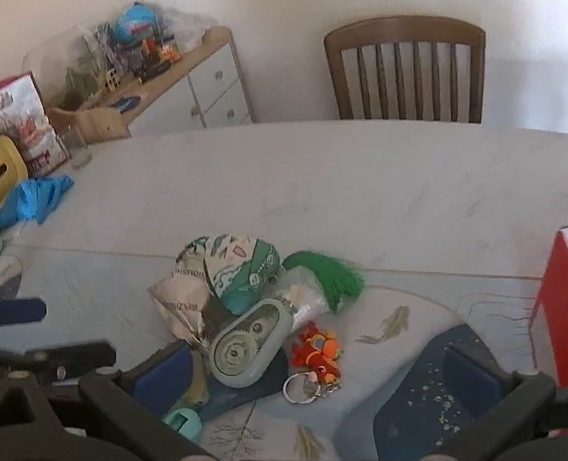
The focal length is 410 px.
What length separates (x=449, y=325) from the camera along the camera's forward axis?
30.8cm

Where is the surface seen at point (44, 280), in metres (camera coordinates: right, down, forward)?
(-0.333, 0.063, 0.493)

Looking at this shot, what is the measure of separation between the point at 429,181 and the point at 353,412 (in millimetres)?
290

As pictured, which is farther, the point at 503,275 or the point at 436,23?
the point at 436,23

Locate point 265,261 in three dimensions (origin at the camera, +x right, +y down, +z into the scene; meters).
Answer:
(-0.016, 0.027, 0.357)

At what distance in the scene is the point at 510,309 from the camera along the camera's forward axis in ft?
0.99

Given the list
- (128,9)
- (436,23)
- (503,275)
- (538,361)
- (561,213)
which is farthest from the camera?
(128,9)

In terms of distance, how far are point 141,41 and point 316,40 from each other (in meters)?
0.53

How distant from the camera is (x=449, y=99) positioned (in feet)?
3.58

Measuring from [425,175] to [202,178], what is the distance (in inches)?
12.07

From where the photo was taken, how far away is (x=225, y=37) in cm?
119.2

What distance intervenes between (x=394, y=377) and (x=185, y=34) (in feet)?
3.79

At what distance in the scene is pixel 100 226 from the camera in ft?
1.82

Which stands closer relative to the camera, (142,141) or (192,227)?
(192,227)

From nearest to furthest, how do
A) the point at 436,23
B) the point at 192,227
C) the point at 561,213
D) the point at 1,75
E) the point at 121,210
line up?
1. the point at 561,213
2. the point at 192,227
3. the point at 121,210
4. the point at 1,75
5. the point at 436,23

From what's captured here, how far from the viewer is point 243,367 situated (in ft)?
1.00

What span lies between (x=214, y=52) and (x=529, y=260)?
1071 mm

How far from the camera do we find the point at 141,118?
0.85m

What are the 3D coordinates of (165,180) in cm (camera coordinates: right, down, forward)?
(-18.2, -7.8, 60.2)

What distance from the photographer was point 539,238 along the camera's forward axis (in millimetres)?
351

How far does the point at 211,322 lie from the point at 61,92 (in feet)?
2.83

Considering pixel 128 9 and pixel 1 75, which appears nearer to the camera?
pixel 1 75

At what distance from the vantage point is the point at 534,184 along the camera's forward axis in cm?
41.1
